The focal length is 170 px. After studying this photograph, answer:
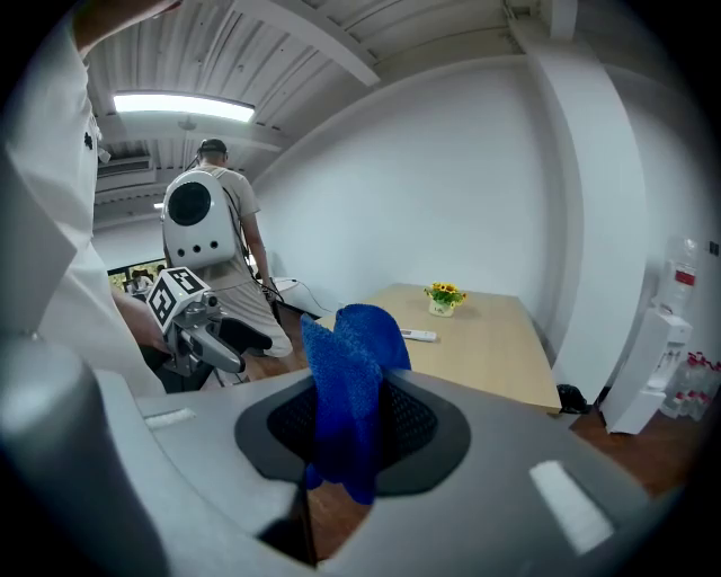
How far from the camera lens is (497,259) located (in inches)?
38.14

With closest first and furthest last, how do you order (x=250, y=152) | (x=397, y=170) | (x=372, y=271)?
1. (x=397, y=170)
2. (x=372, y=271)
3. (x=250, y=152)

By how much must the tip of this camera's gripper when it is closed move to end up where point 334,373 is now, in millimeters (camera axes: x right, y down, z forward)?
(-7, -7, -24)

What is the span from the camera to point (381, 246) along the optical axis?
1.53 metres

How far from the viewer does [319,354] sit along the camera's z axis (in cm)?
8.5

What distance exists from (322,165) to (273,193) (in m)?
1.32

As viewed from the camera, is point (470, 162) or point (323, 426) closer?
point (323, 426)

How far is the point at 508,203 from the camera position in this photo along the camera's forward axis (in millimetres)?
835

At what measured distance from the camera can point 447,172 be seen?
1.02 meters

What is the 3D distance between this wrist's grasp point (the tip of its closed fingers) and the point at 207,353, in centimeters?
20.3

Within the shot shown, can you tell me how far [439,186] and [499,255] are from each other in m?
0.65

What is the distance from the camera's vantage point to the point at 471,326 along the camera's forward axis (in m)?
0.67

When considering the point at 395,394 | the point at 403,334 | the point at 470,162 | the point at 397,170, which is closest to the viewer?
the point at 395,394

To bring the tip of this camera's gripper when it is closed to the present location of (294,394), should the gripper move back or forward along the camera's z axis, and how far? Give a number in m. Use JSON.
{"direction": "back", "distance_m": 0.039}

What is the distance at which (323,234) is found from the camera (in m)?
1.99

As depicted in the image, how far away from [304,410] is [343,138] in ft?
7.11

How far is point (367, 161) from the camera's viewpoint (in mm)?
1397

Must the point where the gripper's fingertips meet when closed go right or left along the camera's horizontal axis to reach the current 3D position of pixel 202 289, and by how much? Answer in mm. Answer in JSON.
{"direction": "left", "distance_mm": 254}

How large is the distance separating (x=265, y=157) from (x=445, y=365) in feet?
12.58

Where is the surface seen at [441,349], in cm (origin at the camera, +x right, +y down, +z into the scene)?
(28.2, 22.6, 54.3)

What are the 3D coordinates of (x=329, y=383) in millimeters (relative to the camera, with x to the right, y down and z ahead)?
(-16, 51, 81)

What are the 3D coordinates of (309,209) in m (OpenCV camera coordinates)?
(-0.664, -0.989, 2.051)

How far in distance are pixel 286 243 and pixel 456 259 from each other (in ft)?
7.88

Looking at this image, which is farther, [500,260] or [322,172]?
[322,172]

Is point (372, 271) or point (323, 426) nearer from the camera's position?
point (323, 426)

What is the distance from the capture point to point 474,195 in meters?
0.96

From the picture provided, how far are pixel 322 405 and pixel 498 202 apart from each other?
1.37m
